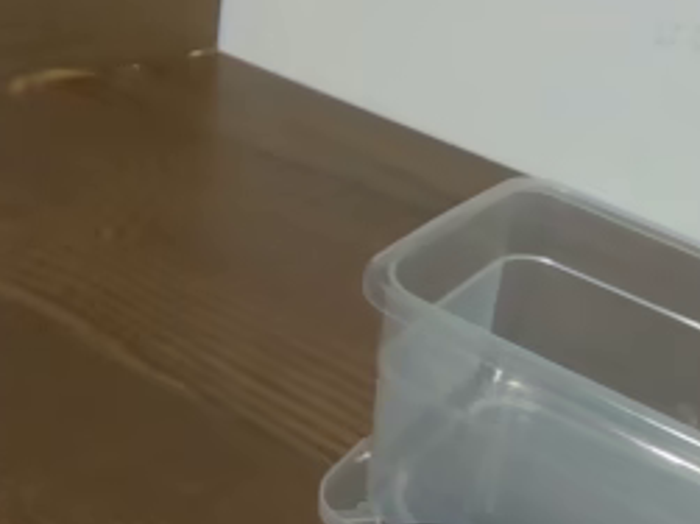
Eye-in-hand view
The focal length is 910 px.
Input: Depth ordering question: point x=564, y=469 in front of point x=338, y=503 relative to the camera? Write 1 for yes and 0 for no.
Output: 1
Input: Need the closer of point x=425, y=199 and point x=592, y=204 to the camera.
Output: point x=592, y=204
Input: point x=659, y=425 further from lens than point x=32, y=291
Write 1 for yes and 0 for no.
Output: 0
